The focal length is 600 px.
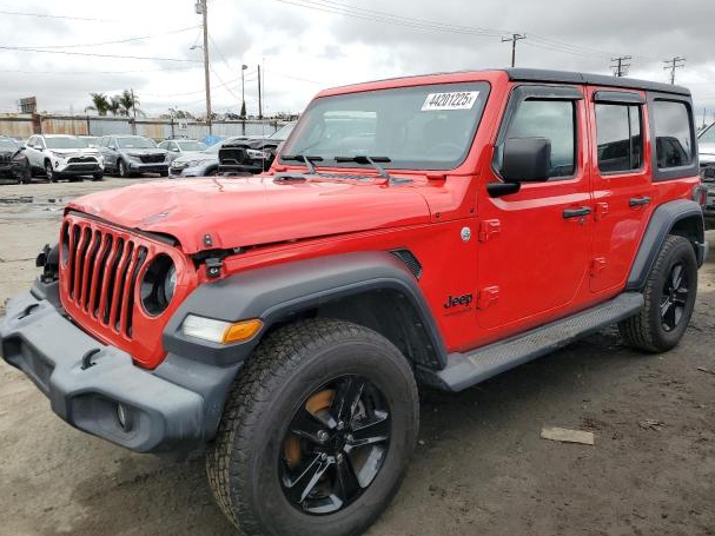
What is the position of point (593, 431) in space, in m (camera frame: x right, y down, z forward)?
(1.30, 0.90, 3.33)

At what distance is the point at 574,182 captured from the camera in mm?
3370

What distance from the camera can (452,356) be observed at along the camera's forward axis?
2.83 metres

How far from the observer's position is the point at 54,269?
305 cm

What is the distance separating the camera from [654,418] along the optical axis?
11.4ft

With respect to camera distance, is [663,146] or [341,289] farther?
[663,146]

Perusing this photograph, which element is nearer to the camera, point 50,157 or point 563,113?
point 563,113

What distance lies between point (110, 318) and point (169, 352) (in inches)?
16.6

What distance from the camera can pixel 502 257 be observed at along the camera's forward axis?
9.63 feet

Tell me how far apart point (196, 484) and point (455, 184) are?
1.84m

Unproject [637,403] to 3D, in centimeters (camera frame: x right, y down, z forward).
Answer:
(171, 83, 369)

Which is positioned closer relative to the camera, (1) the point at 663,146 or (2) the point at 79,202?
(2) the point at 79,202

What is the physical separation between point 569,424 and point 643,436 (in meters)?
0.38

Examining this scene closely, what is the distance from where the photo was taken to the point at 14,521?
253 centimetres

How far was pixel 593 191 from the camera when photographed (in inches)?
138

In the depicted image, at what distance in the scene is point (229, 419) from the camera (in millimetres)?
2070

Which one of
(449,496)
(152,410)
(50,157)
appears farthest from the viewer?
(50,157)

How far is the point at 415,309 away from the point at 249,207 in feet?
2.68

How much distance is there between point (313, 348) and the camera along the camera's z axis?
2.17 meters

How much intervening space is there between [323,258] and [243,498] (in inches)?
35.2

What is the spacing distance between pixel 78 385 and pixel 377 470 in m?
1.19

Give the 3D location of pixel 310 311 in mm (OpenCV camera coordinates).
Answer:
(-194, 180, 2491)

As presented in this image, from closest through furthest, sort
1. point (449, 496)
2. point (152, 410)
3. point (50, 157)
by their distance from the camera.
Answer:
point (152, 410) → point (449, 496) → point (50, 157)
